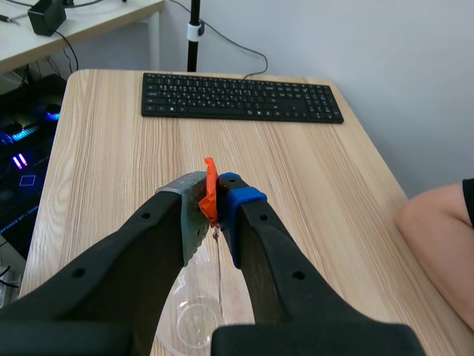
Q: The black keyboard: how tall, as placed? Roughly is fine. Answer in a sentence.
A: It stands 2 cm high.
